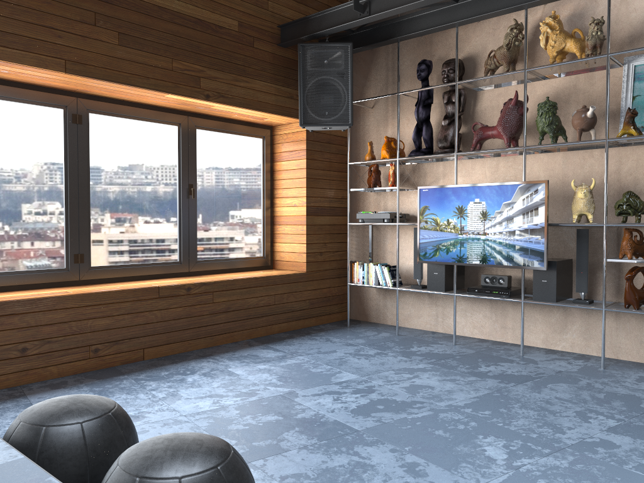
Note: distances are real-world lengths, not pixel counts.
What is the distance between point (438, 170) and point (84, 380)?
131 inches

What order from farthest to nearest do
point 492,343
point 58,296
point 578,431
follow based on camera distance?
1. point 492,343
2. point 58,296
3. point 578,431

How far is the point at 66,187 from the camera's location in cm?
406

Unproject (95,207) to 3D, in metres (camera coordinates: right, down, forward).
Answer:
(-1.72, -0.25, 4.23)

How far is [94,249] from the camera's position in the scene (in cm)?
423

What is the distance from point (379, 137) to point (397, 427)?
11.1 feet

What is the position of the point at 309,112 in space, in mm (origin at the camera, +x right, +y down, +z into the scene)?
(-109, -1074, 4702)

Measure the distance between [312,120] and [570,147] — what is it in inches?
80.7

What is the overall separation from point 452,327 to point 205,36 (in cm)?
322

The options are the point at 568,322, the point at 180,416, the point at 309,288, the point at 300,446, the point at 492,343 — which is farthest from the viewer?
the point at 309,288

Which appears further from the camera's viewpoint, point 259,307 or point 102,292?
point 259,307

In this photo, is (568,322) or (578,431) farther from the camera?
(568,322)

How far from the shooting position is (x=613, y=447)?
2486mm

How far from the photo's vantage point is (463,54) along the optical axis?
4861mm

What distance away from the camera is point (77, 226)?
4112 mm

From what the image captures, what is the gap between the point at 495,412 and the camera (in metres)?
2.95

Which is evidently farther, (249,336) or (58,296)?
(249,336)

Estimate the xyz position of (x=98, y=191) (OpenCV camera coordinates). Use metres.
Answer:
(-1.70, -0.37, 4.25)

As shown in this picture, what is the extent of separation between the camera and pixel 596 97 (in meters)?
4.15

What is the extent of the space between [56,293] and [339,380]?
194 centimetres

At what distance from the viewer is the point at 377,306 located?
554 cm

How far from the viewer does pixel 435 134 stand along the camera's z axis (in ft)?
16.6

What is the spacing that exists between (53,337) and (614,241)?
394cm
